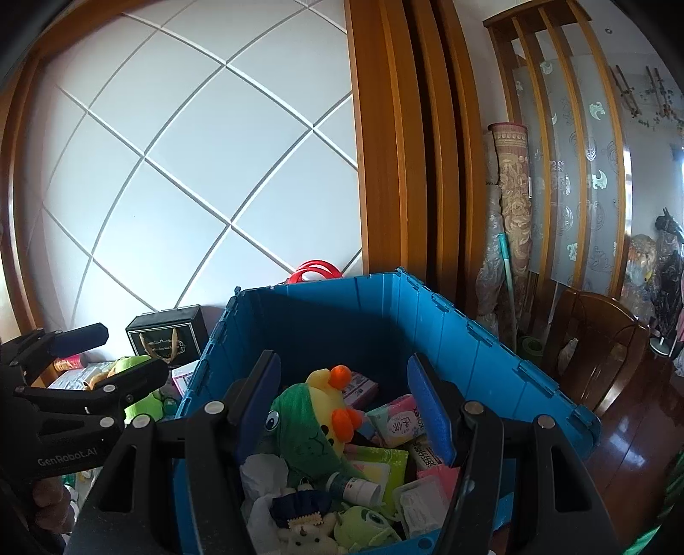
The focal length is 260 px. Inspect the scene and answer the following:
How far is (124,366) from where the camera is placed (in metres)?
0.516

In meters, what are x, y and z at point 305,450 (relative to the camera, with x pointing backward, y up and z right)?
(-0.246, -0.175, -0.039)

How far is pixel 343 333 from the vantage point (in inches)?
25.89

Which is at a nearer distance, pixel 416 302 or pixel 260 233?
pixel 416 302

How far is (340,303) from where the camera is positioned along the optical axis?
0.638 metres

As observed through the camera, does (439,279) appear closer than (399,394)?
No

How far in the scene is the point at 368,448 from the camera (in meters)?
0.328

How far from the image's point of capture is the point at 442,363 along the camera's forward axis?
42.8 centimetres

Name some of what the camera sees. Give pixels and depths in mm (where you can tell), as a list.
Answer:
- black gift box [167, 337]: 709 mm
- blue crate [449, 337]: 408 mm
- white tube [355, 489]: 231 mm
- yellow duck [327, 399]: 306 mm
- blue outfit [306, 523]
- green frog plush [306, 431]: 253 mm

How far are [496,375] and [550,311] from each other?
1258mm

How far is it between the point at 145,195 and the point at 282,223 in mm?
510

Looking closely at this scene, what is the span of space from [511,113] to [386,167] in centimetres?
95.3

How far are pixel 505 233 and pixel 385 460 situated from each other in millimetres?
1035

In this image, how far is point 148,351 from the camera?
69.4cm

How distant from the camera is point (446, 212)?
835mm

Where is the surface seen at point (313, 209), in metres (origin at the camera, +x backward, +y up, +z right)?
(-0.860, 0.270, -0.092)

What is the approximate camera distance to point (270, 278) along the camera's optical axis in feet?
2.927

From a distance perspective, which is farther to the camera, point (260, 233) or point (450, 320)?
point (260, 233)
